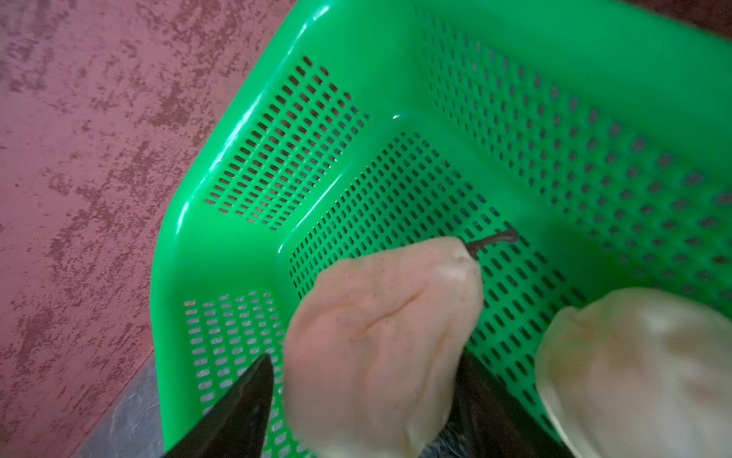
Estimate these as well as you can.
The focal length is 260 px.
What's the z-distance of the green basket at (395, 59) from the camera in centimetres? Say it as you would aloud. seventeen centimetres
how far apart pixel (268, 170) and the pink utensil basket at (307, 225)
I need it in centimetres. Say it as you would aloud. no pink utensil basket in this image
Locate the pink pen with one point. not in frame
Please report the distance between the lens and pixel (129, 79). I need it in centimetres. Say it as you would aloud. seventeen centimetres
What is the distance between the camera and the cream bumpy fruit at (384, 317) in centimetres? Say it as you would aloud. eight centimetres
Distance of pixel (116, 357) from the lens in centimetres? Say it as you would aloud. thirty-seven centimetres
